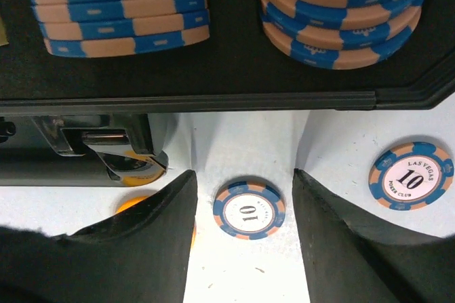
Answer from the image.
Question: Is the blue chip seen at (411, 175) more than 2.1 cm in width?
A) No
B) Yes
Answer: B

